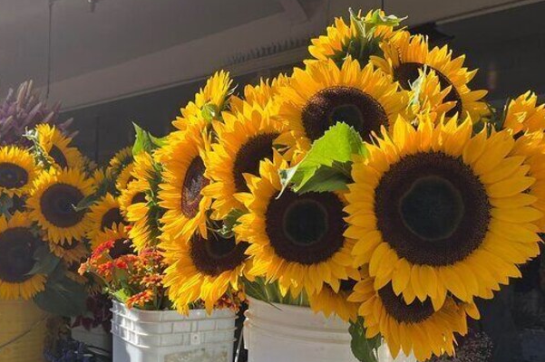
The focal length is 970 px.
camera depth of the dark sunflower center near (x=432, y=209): 142.0 cm
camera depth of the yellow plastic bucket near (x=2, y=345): 262.3 cm
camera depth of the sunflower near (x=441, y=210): 141.5 cm
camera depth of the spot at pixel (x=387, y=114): 154.6 cm
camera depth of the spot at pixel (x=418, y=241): 141.0 cm
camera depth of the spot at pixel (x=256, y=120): 161.8 cm
